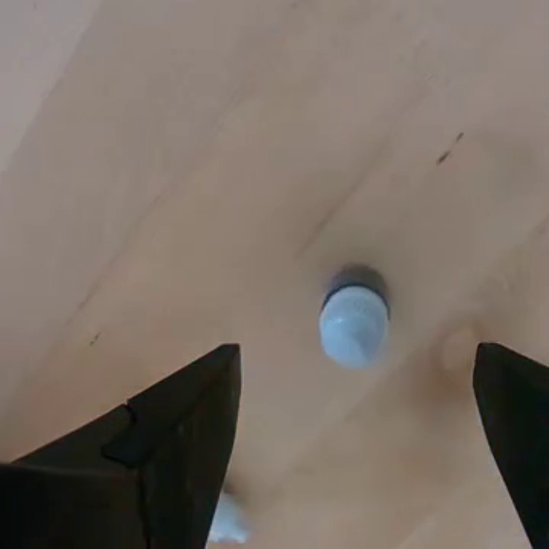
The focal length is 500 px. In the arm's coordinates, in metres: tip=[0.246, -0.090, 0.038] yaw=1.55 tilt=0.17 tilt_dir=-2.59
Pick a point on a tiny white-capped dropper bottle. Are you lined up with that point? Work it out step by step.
Tiny white-capped dropper bottle: pixel (354, 319)
Going straight down, the gripper lands at: (343, 346)
Error right in the image ≈ 0.003 m
Error up in the image ≈ 0.006 m
Image right, in the arm's axes = (cos(yaw), sin(yaw)) = (cos(1.55), sin(1.55)) = (0.021, 1.000)
Image up, in the arm's axes = (-sin(yaw), cos(yaw)) = (-1.000, 0.021)
Move = error right × image right + error up × image up = 0.003 × (0.021, 1.000) + 0.006 × (-1.000, 0.021) = (-0.006, 0.003) m
Goal = tip + move = (0.246, -0.090) + (-0.006, 0.003) = (0.240, -0.087) m
Length of the move = √((-0.006)² + 0.003²) = 0.007 m
Lined up (within 0.02 m)? 0.007 < 0.02, so yes
